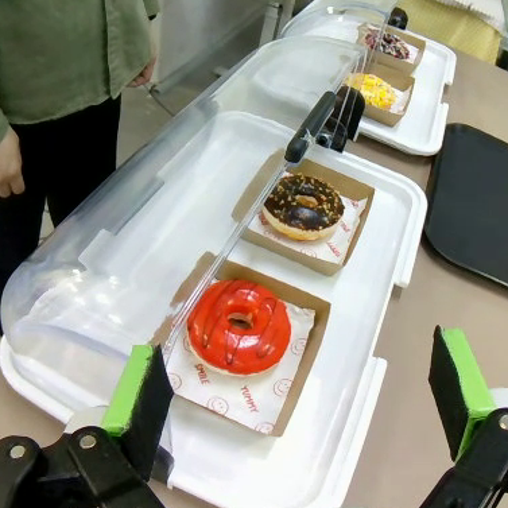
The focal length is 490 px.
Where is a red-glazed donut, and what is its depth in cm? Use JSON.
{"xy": [239, 325], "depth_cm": 42.5}
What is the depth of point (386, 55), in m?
0.892
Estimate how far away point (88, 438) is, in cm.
9.4
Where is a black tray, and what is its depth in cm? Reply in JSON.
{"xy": [505, 221], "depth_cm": 63.6}
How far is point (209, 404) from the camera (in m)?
0.387
